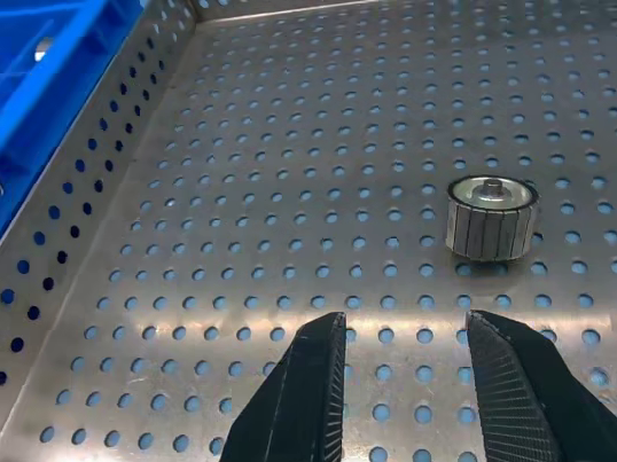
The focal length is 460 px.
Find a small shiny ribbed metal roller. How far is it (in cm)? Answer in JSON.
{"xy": [493, 209], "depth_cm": 18.3}
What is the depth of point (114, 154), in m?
0.271
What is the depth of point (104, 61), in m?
0.274
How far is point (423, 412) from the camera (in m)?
0.176
